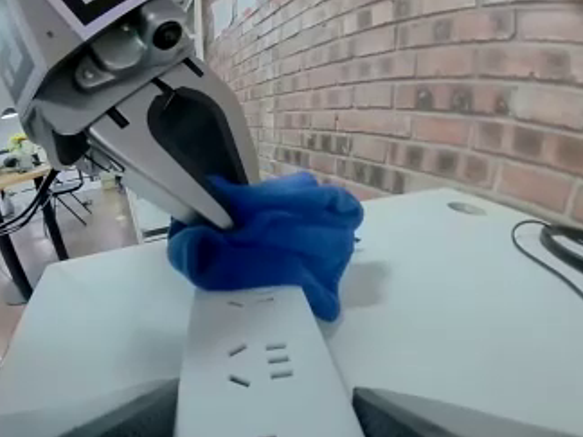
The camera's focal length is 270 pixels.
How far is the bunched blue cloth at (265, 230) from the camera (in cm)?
15.4
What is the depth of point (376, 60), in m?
0.504
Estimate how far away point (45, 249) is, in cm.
191.8
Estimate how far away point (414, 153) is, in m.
0.493
